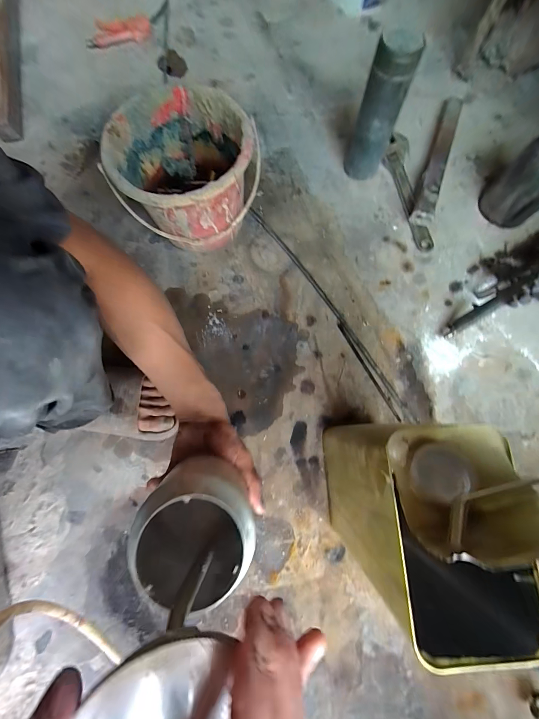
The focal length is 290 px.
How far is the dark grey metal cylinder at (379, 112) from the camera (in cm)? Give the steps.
Opposite edges: (407, 28), (356, 179)
Real span ≈ 28.7 cm
Span in pixels = sqrt((407 - 356)^2 + (179 - 28)^2) = 159 px
Depth = focal length * real span / span in pixels = 290 * 28.7 / 159 = 52.3 cm
